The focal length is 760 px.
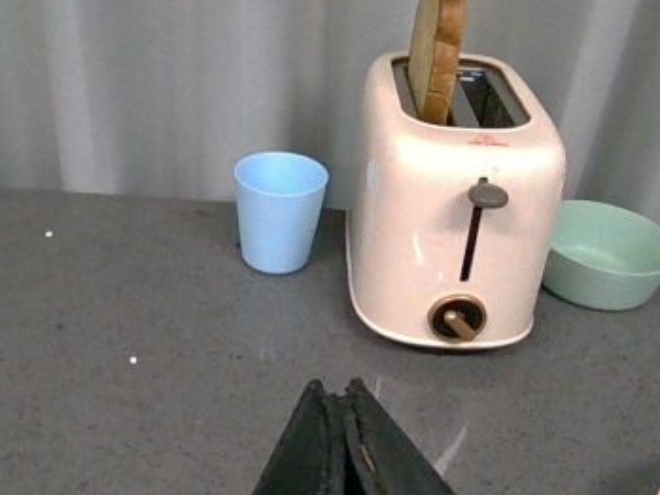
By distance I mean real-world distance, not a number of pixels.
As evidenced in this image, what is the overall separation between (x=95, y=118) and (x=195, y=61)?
0.109 metres

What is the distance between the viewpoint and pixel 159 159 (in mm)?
742

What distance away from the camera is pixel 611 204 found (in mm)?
772

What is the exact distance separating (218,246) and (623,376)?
1.128 feet

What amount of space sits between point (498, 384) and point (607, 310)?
0.152 meters

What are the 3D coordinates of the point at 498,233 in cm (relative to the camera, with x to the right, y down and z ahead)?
(10.8, -0.9, 50.1)

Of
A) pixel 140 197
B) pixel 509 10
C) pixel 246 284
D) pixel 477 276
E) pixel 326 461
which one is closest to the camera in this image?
pixel 326 461

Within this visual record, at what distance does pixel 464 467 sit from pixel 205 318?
22.3 centimetres

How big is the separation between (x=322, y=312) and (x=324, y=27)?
264 mm

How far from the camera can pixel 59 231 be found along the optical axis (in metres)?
0.675

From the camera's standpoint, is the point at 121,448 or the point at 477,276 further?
the point at 477,276

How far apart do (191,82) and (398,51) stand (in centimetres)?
19.0

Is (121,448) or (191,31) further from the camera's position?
(191,31)

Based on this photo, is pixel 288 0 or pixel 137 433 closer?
pixel 137 433

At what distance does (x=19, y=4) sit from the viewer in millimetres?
652

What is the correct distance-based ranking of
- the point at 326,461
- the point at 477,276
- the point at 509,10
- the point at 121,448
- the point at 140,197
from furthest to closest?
the point at 140,197 > the point at 509,10 > the point at 477,276 > the point at 121,448 > the point at 326,461

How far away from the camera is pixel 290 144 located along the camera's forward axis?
73.4cm

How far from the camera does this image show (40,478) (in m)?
0.429

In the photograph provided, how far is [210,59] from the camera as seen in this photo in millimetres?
675

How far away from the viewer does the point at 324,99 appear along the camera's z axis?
720 millimetres

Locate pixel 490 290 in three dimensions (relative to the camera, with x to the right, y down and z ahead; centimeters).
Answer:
(10.8, 2.9, 52.6)

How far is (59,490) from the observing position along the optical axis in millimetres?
424

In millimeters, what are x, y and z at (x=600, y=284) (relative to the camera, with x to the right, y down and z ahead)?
(215, 29, 626)
